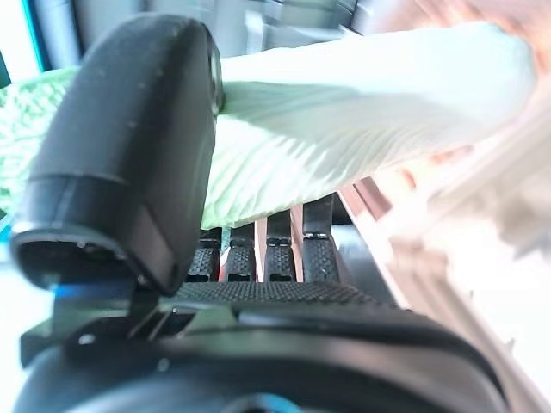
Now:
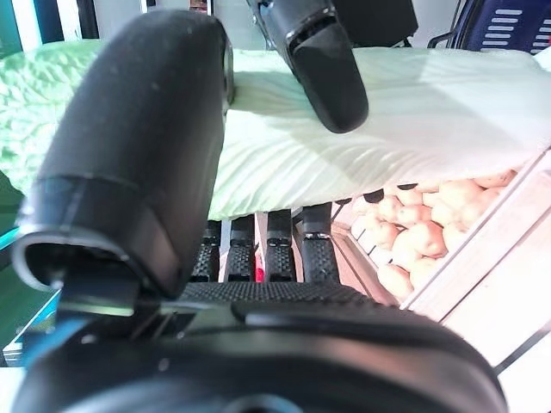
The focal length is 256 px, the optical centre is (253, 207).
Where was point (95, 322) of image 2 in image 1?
on the gripper
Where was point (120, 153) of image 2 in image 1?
on the gripper
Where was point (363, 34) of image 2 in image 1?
out of view
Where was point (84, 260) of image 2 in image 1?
on the gripper
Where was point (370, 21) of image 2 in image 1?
out of view
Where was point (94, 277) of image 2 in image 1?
on the gripper
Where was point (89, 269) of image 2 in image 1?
on the gripper
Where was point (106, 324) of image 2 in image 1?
on the gripper
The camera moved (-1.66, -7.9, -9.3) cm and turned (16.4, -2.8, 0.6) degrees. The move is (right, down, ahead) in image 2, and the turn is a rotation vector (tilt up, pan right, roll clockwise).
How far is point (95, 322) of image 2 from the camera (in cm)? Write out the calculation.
In image 1: it moves with the camera, so can't triangulate
Estimated depth ≈ 4.7 cm
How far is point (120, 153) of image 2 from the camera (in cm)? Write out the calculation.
In image 1: it moves with the camera, so can't triangulate
Estimated depth ≈ 4.6 cm
